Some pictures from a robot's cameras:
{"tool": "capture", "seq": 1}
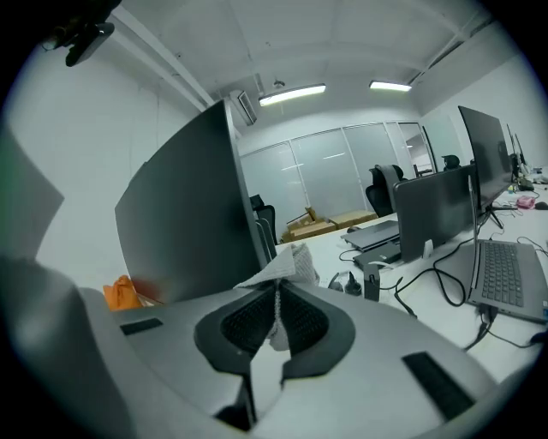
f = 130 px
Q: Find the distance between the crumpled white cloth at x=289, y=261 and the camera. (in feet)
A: 0.3 ft
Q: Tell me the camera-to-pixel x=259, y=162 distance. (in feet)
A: 9.0 ft
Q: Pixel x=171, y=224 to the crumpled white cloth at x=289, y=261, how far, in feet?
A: 0.6 ft
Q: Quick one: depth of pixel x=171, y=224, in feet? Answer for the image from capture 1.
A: 0.5 ft
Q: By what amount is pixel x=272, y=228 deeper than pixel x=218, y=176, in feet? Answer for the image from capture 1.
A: 4.2 ft
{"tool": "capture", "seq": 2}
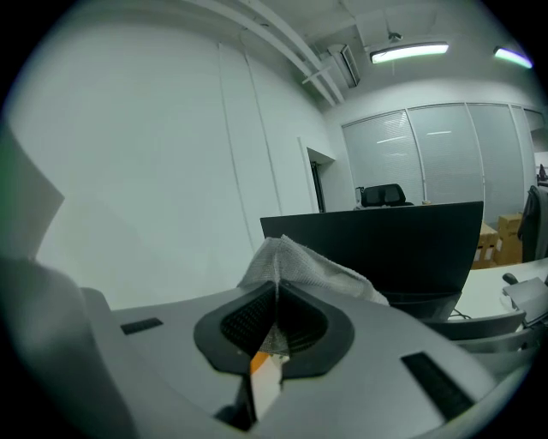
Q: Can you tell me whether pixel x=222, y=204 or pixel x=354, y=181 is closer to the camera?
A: pixel x=222, y=204
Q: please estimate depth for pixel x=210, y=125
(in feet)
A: 2.0 ft
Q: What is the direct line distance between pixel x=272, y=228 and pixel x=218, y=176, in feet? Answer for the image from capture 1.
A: 4.2 ft
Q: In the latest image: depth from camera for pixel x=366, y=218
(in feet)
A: 0.8 ft
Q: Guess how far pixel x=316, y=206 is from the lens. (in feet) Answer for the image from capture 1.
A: 8.8 ft
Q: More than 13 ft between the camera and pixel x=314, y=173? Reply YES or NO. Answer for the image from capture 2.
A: NO
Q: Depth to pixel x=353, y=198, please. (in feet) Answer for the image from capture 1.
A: 8.3 ft
